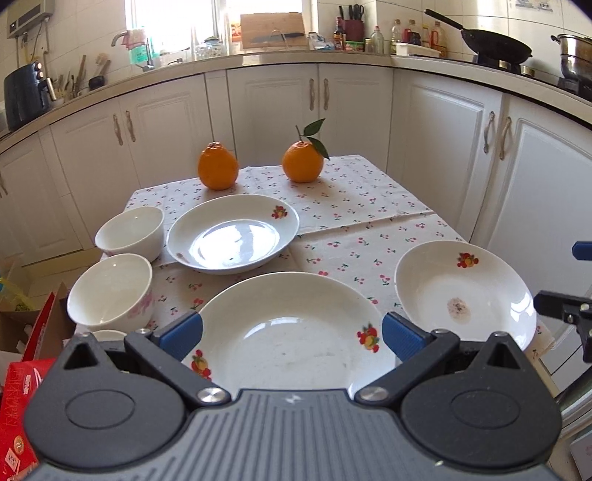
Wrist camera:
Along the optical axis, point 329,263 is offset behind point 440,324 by 93 millimetres.
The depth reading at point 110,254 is 298 millimetres.
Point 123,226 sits 363 millimetres from the camera.
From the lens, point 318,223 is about 420 millimetres away.
